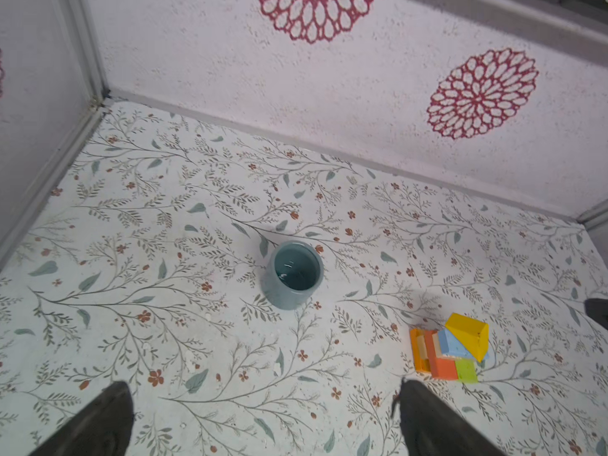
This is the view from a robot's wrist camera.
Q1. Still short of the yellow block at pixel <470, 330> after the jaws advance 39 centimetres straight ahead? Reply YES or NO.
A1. NO

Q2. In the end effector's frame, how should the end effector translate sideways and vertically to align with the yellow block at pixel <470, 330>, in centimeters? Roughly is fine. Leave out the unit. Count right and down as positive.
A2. [+27, +18]

